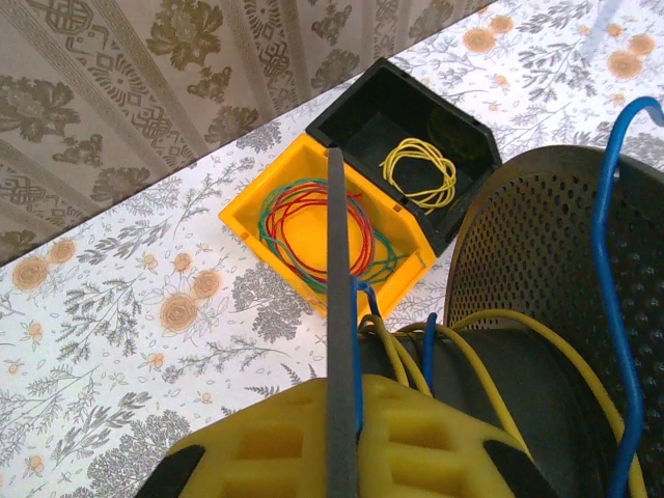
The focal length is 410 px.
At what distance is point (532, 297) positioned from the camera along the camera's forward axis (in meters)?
0.137

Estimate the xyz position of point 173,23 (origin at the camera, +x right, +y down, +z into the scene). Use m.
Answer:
(-0.134, -0.188, 0.332)

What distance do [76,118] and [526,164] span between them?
1.245ft

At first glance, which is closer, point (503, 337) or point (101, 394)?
point (503, 337)

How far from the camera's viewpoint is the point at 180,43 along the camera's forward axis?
0.349 metres

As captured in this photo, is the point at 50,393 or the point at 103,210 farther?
the point at 103,210

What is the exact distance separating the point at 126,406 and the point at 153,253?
162 millimetres

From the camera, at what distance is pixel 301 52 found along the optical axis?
17.11 inches

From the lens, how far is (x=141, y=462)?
39.0 cm

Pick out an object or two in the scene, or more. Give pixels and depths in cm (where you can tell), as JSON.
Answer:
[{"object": "yellow cable", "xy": [389, 348]}, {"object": "reel", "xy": [540, 239], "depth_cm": 13.0}]

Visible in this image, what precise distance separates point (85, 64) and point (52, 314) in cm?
27.1

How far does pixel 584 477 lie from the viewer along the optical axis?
9.8 cm

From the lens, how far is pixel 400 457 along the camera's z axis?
6.0 centimetres

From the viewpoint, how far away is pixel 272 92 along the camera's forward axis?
18.22 inches

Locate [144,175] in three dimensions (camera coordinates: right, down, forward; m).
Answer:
(-0.220, -0.085, 0.463)

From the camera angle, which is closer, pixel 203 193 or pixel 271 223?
pixel 271 223

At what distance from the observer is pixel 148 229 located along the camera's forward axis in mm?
463

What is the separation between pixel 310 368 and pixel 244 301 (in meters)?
0.101
